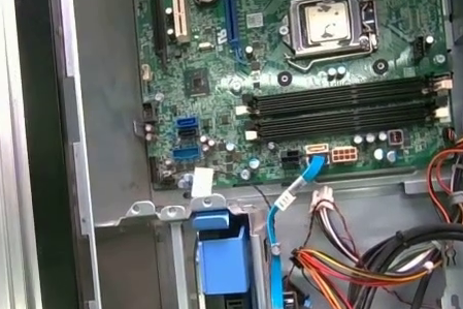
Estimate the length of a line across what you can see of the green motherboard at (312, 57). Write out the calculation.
Real size ≈ 24.8 cm
Edge pixels: (140, 70), (447, 48)
Apparent size = √((447 - 140)² + (70 - 48)²) = 308 px
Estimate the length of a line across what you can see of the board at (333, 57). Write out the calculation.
Real size ≈ 24.5 cm
Edge pixels: (141, 70), (445, 50)
Apparent size = √((445 - 141)² + (70 - 50)²) = 305 px
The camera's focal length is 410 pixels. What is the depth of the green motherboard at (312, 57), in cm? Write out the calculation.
Distance = focal length × real size / apparent size = 410 × 24.8 / 308 = 33.0 cm
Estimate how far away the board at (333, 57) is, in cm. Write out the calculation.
Distance = focal length × real size / apparent size = 410 × 24.5 / 305 = 32.9 cm
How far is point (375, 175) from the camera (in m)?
0.333
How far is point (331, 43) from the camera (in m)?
0.323
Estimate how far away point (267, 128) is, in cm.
33.1
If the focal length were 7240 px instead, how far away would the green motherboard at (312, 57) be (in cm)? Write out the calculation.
Distance = focal length × real size / apparent size = 7240 × 24.8 / 308 = 583.0 cm
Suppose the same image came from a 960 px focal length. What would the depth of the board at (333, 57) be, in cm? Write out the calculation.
Distance = focal length × real size / apparent size = 960 × 24.5 / 305 = 77.1 cm
